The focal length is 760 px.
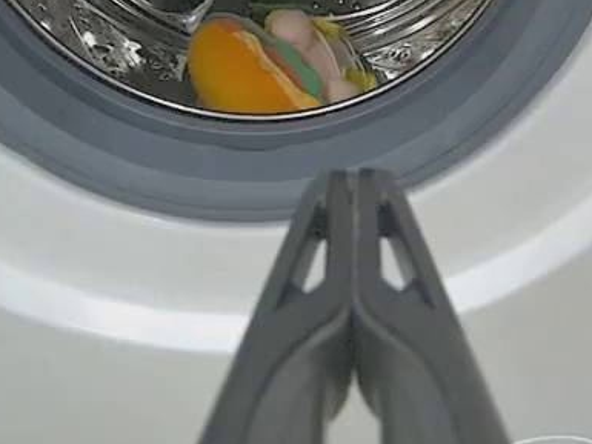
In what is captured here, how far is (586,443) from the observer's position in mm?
505

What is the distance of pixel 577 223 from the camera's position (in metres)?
0.396

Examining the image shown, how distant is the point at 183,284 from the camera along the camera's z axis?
0.446 metres

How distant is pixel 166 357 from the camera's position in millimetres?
453

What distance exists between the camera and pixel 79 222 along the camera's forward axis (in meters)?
0.420

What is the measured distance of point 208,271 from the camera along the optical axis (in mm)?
440

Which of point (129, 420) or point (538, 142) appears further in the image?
point (129, 420)

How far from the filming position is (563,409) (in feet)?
1.580

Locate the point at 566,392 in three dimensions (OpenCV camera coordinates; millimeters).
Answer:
(169, 108, 471)

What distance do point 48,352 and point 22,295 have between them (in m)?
0.039

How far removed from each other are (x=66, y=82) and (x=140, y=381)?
18.1 centimetres

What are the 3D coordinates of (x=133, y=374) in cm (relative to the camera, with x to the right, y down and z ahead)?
(-9.6, 8.9, 46.5)

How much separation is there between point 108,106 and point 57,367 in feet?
0.509

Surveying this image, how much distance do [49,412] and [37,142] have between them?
188 mm

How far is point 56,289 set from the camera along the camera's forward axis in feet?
1.456

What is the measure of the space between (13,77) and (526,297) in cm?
29.5

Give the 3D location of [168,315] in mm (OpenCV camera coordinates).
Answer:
(-74, 54, 453)

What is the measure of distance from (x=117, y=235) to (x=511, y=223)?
21.6 centimetres

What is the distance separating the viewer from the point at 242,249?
429 mm
